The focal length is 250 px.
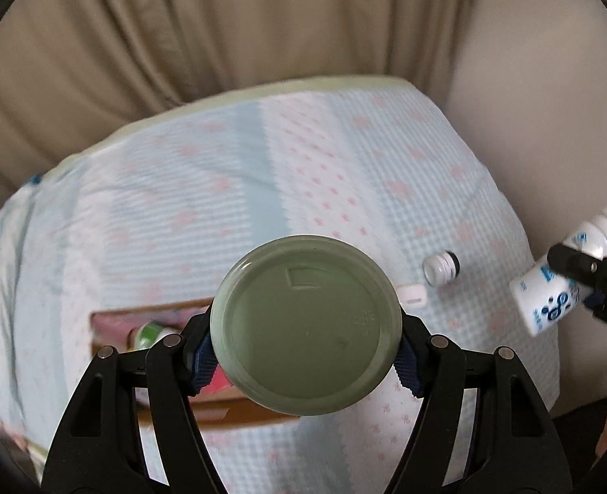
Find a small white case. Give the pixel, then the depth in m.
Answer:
(413,295), 0.368 m

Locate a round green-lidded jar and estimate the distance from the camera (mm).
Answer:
(305, 325), 82 mm

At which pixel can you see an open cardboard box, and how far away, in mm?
[253, 413], 265 mm

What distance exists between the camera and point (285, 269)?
85 mm

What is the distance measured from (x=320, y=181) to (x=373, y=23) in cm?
57.0

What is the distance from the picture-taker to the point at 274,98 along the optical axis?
0.580m

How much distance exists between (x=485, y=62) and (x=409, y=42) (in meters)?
0.274

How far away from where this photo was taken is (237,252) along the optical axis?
0.425 metres

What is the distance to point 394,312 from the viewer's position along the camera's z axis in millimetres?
85

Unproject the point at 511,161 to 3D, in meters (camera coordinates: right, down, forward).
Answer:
(0.614, -0.238, 0.502)

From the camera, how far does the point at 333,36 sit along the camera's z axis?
527mm

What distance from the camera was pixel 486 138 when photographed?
573mm

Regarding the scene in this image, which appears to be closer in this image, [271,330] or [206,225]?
[271,330]

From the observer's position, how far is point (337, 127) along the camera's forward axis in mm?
534

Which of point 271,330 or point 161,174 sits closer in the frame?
point 271,330

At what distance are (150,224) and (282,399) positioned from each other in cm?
50.2

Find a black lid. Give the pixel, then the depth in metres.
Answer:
(456,262), 0.352 metres

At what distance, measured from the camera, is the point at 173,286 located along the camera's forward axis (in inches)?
15.85

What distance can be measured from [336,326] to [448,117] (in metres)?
0.969

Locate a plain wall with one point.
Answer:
(548,103)

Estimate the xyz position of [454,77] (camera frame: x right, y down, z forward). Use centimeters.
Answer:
(53.1, -58.2, 59.1)

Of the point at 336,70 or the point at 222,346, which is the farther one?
the point at 336,70
